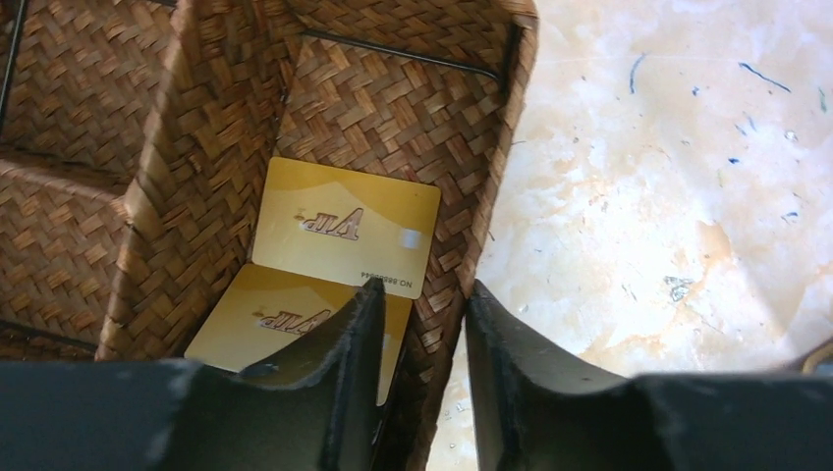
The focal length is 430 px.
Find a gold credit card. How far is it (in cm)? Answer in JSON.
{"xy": [345, 225], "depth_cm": 20.5}
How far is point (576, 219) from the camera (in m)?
0.20
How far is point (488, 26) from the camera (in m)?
0.15
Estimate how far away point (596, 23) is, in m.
0.19
